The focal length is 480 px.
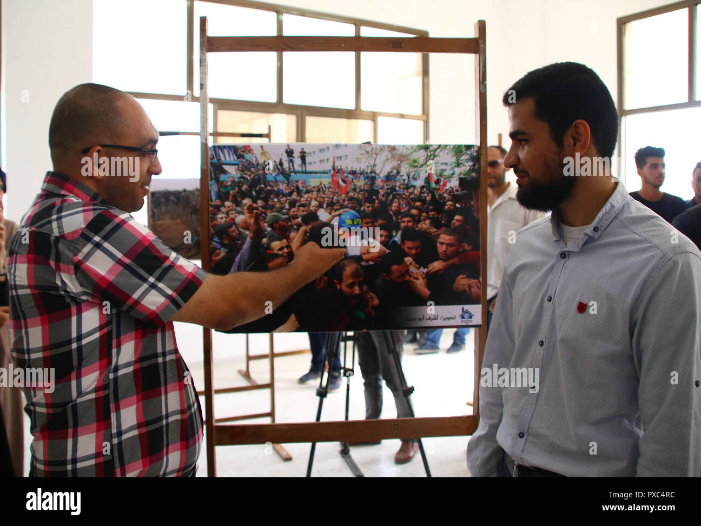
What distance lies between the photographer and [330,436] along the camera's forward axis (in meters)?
1.77

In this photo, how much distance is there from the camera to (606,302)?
101 cm

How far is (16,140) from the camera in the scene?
3.90 meters

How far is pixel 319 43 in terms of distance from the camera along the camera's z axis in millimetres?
1719

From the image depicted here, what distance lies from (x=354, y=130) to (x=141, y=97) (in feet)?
7.54

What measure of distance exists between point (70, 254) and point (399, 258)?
3.56 ft

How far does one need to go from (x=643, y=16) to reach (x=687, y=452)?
5.91 m

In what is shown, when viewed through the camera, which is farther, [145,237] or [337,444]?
[337,444]

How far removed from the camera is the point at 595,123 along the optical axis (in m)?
1.12

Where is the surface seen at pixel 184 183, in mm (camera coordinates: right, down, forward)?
(-1106, -530, 3203)

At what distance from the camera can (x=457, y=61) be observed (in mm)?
6008

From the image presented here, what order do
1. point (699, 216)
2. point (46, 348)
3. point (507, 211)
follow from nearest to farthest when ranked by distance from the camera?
point (46, 348) < point (699, 216) < point (507, 211)

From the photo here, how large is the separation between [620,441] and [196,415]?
103cm

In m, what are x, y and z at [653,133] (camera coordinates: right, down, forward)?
(3.40, -1.45, 5.39)

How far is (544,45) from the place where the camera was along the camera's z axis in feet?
19.8

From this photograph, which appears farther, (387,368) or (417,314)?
(387,368)

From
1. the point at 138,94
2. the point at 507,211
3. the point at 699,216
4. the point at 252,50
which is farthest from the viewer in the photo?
the point at 138,94

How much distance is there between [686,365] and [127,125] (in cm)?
138

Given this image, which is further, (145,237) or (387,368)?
(387,368)

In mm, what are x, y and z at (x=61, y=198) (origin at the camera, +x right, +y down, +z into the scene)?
(-688, -154, 1149)

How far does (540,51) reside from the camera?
6.06 metres

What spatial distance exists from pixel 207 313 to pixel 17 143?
3.76 m

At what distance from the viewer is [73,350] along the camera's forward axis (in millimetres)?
1114
